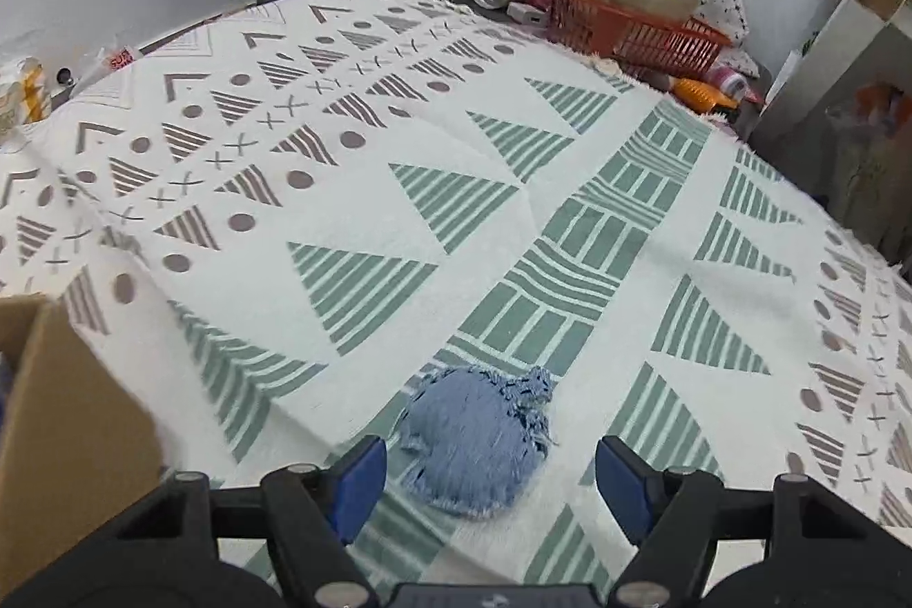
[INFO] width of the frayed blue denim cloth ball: 6 centimetres
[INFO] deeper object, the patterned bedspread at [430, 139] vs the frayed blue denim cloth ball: The patterned bedspread
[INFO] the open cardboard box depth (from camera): 10 centimetres
